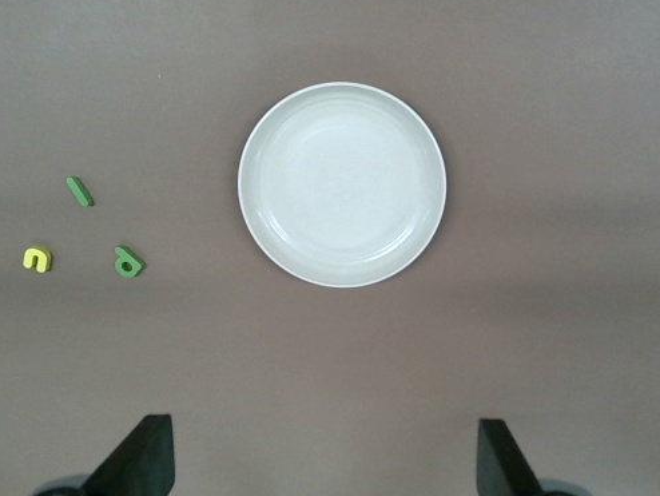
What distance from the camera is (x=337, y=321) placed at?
56.3 centimetres

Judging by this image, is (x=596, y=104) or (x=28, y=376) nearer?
(x=596, y=104)

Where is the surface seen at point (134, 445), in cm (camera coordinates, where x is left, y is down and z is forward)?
(4.9, 5.0, 13.3)

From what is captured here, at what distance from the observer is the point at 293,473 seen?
0.63m

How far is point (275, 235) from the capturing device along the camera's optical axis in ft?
1.73

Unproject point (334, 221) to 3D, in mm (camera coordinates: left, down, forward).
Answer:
(-5, -27, 527)

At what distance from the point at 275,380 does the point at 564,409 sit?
33.1 cm

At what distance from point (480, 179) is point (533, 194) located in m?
0.06

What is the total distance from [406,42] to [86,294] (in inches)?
16.78

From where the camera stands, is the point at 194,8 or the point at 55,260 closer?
the point at 194,8

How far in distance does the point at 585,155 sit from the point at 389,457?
15.88 inches

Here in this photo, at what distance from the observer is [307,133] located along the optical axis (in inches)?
19.73

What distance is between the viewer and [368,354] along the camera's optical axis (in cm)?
57.2

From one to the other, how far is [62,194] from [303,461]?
40.2 cm

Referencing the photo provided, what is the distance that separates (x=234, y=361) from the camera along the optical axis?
58.8 centimetres

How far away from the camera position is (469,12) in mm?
460

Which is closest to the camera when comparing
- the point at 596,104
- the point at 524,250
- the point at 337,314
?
the point at 596,104

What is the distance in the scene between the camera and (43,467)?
0.66m

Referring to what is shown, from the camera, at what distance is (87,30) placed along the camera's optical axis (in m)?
0.49

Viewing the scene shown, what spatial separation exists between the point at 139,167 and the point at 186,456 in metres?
0.35

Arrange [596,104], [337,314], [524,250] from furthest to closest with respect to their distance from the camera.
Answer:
1. [337,314]
2. [524,250]
3. [596,104]

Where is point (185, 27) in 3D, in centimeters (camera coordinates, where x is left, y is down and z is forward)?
(13.4, -20.5, 48.6)

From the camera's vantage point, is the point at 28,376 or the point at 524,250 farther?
the point at 28,376
